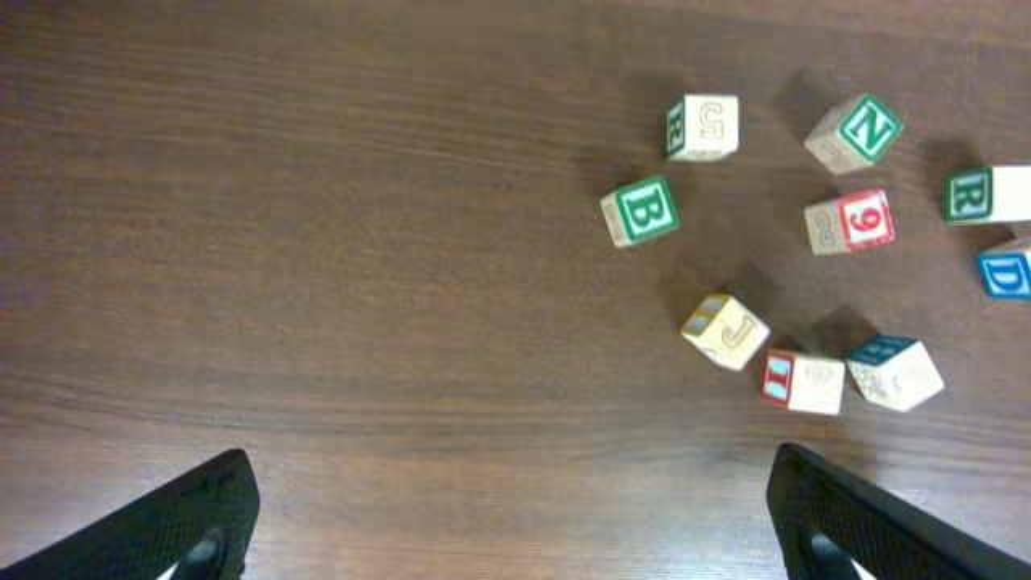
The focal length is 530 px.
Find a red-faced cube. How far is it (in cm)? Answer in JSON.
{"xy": [849, 224], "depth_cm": 29.3}
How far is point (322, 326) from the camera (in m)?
0.303
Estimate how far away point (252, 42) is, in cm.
29.8
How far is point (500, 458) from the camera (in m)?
0.312
